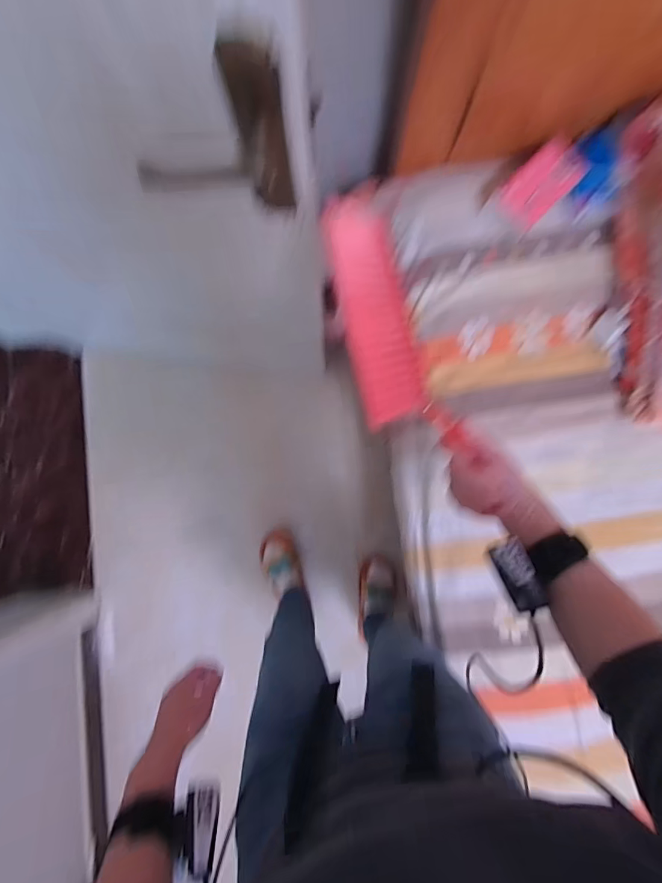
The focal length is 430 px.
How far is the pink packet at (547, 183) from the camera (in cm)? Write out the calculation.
Opposite edges: (507, 213), (574, 151)
True span ≈ 16.9 cm
Span in the image = √((574 - 507)² + (213 - 151)²) = 91 px
Distance from the camera = focal length · true span / span in the image = 430 · 16.9 / 91 = 79.9 cm
